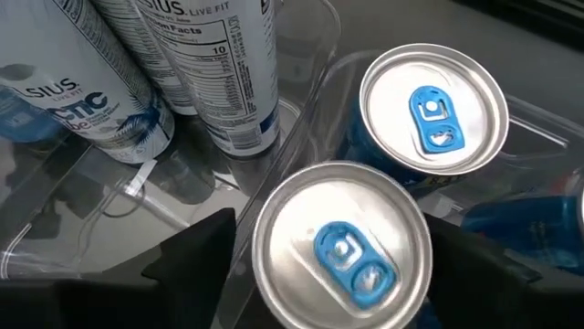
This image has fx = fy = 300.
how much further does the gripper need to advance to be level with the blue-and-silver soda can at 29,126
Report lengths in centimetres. ~12.0cm
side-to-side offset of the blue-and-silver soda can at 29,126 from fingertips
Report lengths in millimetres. Left 208mm
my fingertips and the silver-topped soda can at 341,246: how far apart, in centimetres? ~2.2cm
